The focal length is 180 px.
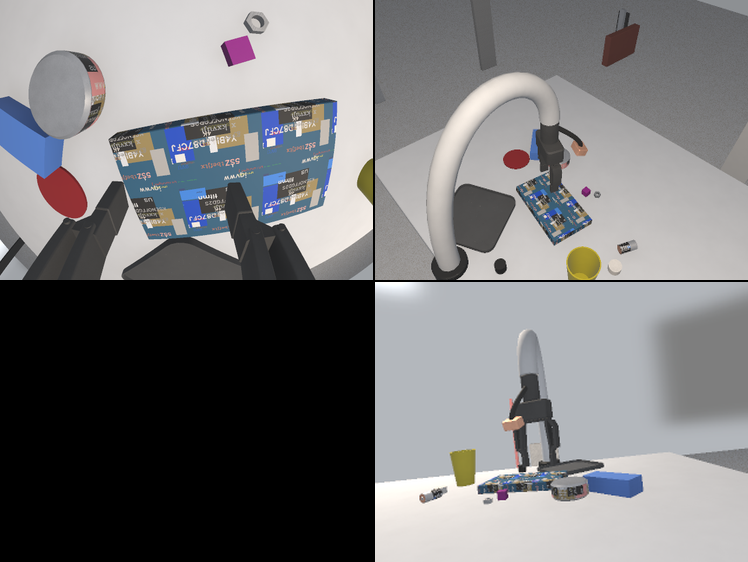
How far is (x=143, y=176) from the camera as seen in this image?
16.3 centimetres

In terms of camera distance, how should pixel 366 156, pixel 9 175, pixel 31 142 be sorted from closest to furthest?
pixel 31 142
pixel 366 156
pixel 9 175

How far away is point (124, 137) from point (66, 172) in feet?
0.373

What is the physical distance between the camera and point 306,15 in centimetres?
12.6

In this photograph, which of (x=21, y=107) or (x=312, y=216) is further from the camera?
(x=312, y=216)

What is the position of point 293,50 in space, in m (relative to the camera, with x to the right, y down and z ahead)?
(0.106, -0.088, 0.140)

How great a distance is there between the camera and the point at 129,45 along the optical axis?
14.7 cm

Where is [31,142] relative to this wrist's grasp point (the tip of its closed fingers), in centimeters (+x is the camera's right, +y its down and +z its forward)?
(-15.8, -4.0, 1.5)

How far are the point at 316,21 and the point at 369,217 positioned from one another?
40.4 centimetres

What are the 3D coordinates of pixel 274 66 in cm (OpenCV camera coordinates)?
(8.4, -7.0, 14.8)

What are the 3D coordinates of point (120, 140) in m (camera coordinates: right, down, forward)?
(-0.059, 0.000, 0.152)

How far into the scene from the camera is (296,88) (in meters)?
0.153

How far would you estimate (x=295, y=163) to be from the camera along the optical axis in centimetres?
15.4

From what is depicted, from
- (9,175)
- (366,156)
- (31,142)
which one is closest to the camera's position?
(31,142)

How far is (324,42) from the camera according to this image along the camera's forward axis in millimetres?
133

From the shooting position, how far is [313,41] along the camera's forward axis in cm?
13.5

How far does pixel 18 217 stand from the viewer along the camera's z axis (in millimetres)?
248

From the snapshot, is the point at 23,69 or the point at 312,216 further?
the point at 312,216

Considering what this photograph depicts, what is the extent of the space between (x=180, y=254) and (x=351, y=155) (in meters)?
0.285

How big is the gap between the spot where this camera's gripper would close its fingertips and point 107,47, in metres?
0.149

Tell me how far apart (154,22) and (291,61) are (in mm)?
137

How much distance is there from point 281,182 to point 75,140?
0.751 feet

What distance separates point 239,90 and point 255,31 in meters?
0.058

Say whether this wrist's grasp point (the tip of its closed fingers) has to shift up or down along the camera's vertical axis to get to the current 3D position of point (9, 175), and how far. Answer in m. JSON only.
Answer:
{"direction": "down", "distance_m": 0.023}

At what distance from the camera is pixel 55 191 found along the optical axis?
203 millimetres

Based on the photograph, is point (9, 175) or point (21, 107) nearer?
point (21, 107)

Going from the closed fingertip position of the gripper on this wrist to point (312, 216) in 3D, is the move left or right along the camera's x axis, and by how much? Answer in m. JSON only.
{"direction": "right", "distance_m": 0.198}
